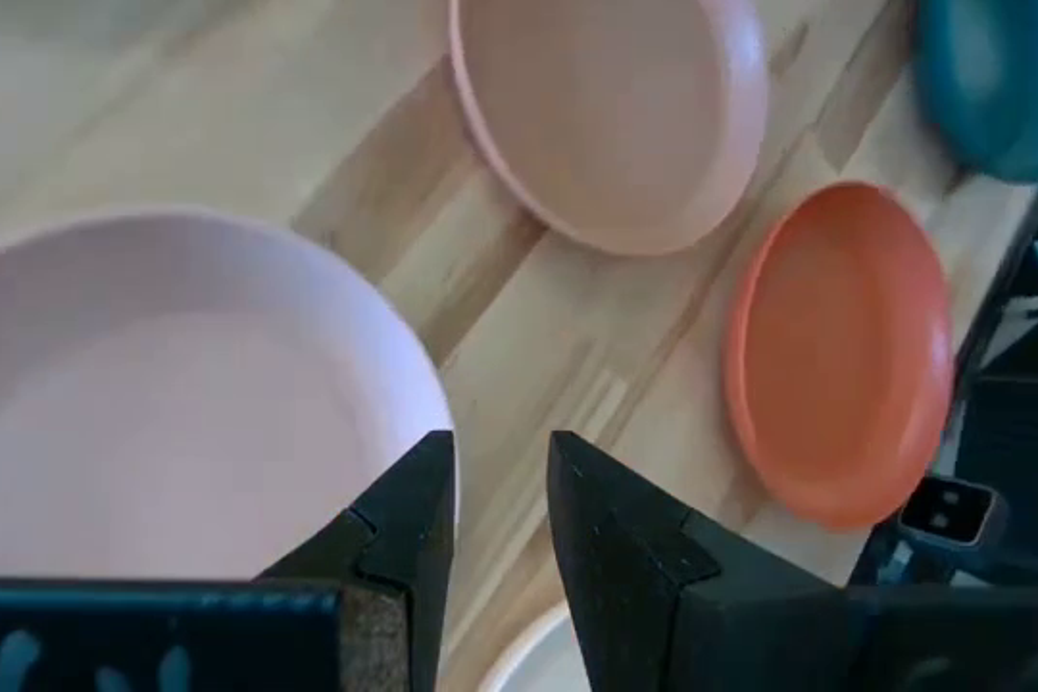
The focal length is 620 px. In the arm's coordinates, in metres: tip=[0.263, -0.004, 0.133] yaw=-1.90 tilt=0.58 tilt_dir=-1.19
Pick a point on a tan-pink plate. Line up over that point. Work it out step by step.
Tan-pink plate: at (612, 87)
Going straight down, the gripper lands at: (309, 407)
Error right in the image ≈ 0.147 m
Error up in the image ≈ 0.153 m
Image right, in the arm's axes = (cos(yaw), sin(yaw)) = (cos(-1.90), sin(-1.90)) = (-0.323, -0.946)
Image up, in the arm's axes = (-sin(yaw), cos(yaw)) = (0.946, -0.323)
Move = error right × image right + error up × image up = 0.147 × (-0.323, -0.946) + 0.153 × (0.946, -0.323) = (0.097, -0.188) m
Goal = tip + move = (0.263, -0.004) + (0.097, -0.188) = (0.360, -0.192) m
Length of the move = √(0.097² + (-0.188)²) = 0.212 m
Lined up before the move (within 0.02 m)? 0.212 ≥ 0.02, so no
